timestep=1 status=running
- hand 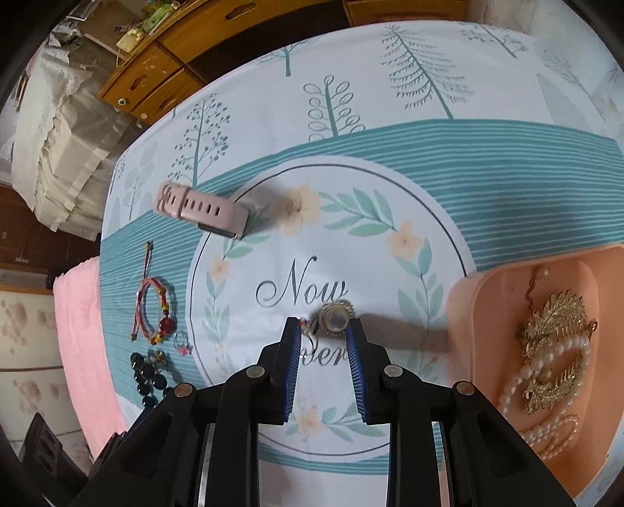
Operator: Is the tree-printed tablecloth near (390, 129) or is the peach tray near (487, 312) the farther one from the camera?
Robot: the tree-printed tablecloth
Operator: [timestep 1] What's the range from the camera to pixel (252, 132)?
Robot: about 16.4 cm
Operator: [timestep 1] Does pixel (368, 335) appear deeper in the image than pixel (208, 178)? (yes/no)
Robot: no
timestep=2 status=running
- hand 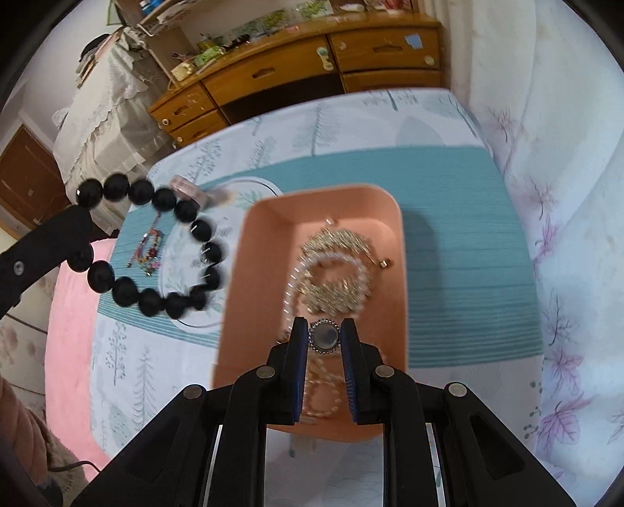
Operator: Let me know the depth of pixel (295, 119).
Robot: about 32.2 cm
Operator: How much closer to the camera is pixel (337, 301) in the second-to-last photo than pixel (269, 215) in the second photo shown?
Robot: 8.0 cm
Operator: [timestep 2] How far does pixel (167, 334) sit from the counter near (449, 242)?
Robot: about 31.3 cm
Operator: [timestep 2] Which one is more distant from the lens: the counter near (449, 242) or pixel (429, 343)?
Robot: the counter near (449, 242)
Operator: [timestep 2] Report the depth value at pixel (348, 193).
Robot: about 18.5 cm
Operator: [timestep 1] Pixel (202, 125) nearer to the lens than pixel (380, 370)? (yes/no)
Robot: no
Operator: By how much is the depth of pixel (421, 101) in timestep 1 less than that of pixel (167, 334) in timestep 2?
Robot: 10.8 cm
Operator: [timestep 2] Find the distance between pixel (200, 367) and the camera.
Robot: about 20.4 cm
